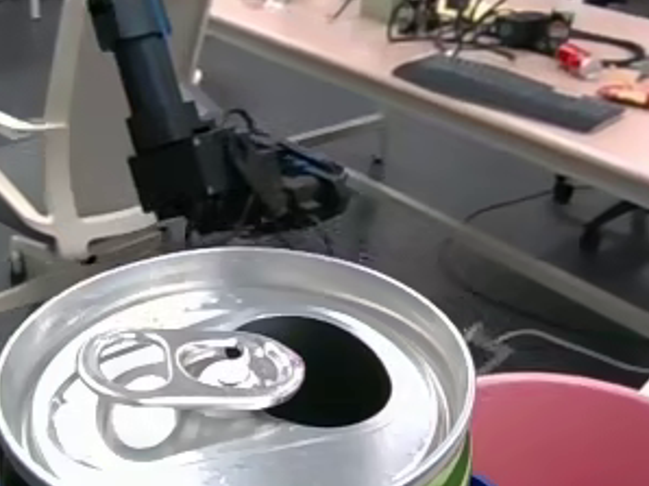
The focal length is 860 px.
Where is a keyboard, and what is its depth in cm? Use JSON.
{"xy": [456, 77], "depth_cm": 172.3}
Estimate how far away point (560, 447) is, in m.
0.354
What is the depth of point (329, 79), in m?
1.864
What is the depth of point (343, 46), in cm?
194.3
